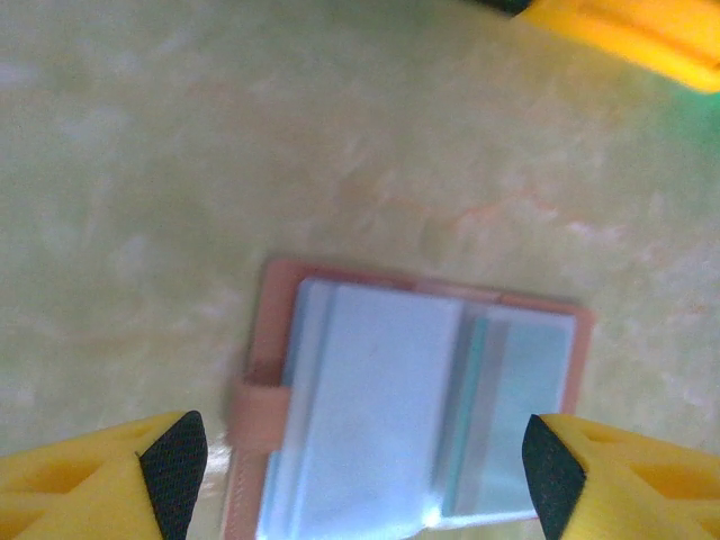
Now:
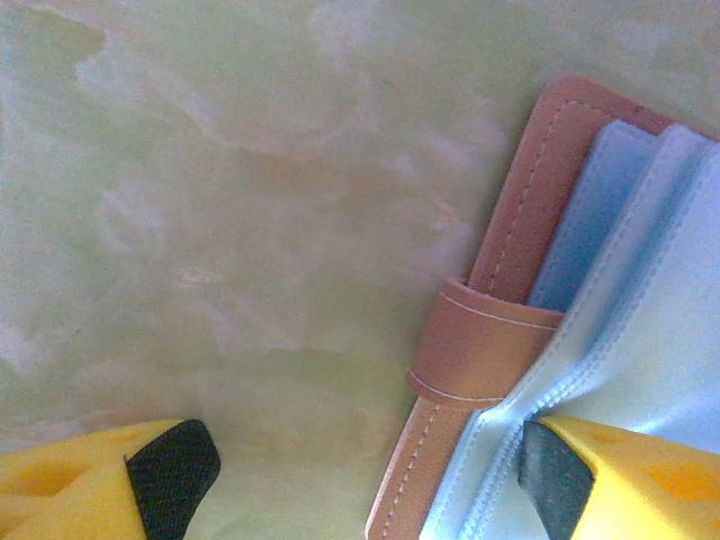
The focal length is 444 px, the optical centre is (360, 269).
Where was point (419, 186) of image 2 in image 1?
[196, 332]
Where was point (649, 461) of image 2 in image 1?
on the gripper
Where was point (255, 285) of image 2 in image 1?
[107, 418]
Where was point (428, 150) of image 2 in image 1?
[196, 311]
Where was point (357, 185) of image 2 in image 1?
[158, 342]
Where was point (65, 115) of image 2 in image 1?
out of view
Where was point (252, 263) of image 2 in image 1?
[101, 406]
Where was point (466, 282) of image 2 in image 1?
[240, 376]
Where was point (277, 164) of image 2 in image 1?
[103, 345]
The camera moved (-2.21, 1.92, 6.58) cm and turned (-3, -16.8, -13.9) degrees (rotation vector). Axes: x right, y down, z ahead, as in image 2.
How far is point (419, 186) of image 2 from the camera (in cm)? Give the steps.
In image 1: (196, 332)
Lens distortion: small
Corrected for the turn = (196, 332) rotated by (3, 16.8, 13.9) degrees = (326, 282)
Disparity in y = 282 - 186 = 96 px
Pixels from centre = 282 - 269 = 13 px
Depth = (focal length * move down - pixels from centre * move ahead) / disparity = (444 * 1.92 - 13 * 6.58) / 96 = (852.48 - 85.54) / 96 = 766.94 / 96 = 8.0 cm
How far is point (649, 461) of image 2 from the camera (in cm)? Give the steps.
In image 1: it moves with the camera, so can't triangulate
Depth by eye ≈ 7.0 cm
